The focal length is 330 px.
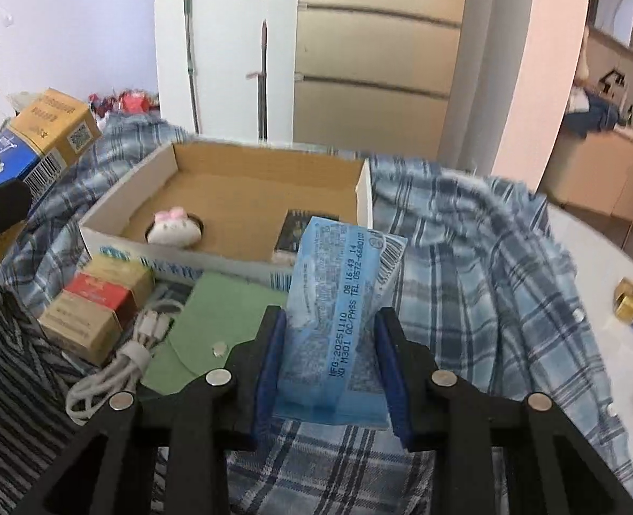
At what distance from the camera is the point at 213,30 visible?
4.262 ft

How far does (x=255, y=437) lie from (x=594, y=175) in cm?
153.8

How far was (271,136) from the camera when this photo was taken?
5.373 ft

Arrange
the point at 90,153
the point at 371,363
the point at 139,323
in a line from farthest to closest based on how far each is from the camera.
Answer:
the point at 90,153 > the point at 139,323 > the point at 371,363

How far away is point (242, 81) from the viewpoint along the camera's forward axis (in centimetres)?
147.2

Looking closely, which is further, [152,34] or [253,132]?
[152,34]

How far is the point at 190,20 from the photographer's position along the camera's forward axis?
127.0 centimetres

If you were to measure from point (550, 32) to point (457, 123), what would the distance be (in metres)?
0.734

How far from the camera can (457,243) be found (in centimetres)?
30.3

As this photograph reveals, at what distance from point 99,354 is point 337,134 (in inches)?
40.99

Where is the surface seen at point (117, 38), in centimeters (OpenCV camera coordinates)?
(-193.8, -202.2, 218.3)

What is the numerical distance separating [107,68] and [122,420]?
3434mm

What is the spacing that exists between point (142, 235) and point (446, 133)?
1.571 meters

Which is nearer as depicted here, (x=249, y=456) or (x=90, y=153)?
(x=249, y=456)

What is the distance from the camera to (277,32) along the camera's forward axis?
50.39 inches

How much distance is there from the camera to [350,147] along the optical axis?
42.96 inches

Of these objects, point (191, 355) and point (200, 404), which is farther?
point (191, 355)

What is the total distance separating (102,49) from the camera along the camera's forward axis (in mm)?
2102

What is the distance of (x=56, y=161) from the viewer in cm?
11.0

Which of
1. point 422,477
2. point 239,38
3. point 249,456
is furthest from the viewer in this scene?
point 239,38

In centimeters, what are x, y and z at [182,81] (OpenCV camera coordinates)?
(-74.8, -94.7, 150.4)

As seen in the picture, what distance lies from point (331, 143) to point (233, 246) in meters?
0.908

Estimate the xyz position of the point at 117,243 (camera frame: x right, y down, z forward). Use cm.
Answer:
(-15.6, -0.8, 22.4)
